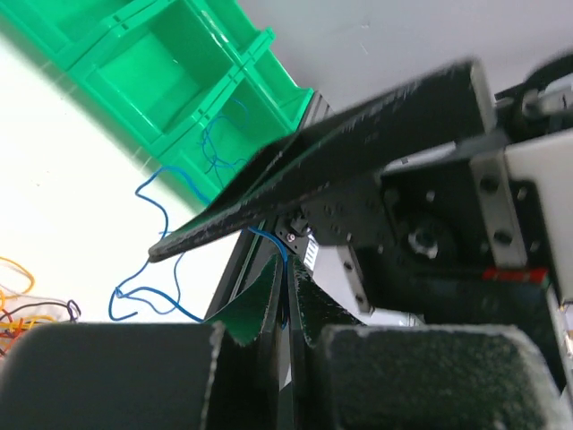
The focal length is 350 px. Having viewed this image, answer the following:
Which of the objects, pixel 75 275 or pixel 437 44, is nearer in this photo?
pixel 75 275

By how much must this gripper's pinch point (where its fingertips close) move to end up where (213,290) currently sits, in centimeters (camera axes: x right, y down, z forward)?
(-9.7, 7.5, 31.2)

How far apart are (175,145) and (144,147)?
3.5cm

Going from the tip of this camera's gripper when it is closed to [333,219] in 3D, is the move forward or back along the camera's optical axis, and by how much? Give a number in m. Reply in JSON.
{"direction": "forward", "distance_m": 0.024}

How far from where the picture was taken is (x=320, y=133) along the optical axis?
0.147 metres

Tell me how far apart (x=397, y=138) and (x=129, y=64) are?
0.439 meters

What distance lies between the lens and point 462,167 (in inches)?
4.98

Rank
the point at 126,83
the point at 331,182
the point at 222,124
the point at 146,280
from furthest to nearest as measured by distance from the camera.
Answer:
the point at 222,124
the point at 126,83
the point at 146,280
the point at 331,182

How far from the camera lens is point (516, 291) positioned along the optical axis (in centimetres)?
12.4

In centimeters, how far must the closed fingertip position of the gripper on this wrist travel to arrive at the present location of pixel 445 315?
7.4

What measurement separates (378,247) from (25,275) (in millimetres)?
313

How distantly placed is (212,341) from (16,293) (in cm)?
35.5

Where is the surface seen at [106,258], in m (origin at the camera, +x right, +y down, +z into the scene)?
(-0.191, 0.040, 0.368)

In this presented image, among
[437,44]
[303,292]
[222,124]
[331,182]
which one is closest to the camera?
[303,292]

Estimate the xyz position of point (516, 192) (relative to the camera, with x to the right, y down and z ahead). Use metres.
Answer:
(0.077, -0.010, 0.117)

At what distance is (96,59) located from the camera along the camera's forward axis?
13.86 inches

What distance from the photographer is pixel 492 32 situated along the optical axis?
628mm

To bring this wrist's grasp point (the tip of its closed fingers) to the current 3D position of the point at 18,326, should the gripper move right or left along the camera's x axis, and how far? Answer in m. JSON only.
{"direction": "left", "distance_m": 0.228}

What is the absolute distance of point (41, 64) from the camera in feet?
1.193

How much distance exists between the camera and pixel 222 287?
1.561 ft

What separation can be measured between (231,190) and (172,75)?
40.9 centimetres

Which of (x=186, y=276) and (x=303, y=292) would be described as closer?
(x=303, y=292)

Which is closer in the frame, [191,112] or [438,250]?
[438,250]

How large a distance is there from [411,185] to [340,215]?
0.123ft

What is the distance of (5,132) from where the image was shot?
0.325 m

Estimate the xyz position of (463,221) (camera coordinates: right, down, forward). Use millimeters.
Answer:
(68, 0, 137)

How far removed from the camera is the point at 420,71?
71.4cm
